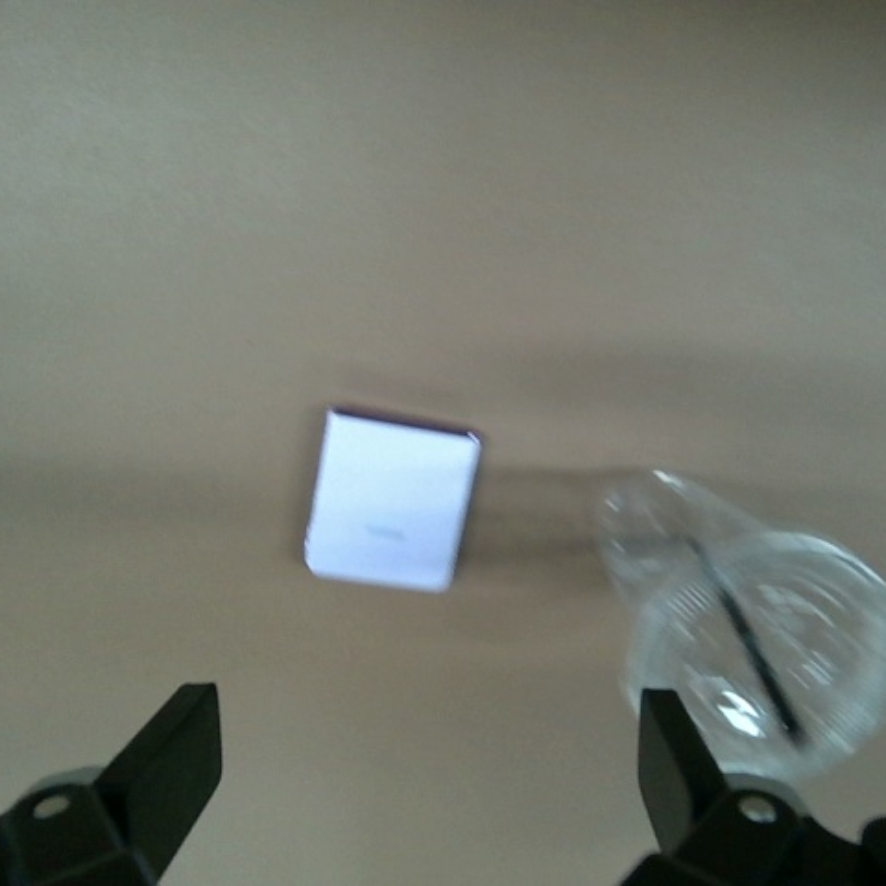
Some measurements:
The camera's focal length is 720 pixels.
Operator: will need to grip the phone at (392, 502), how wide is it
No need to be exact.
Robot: 0.08 m
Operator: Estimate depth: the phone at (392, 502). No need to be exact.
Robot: 0.37 m
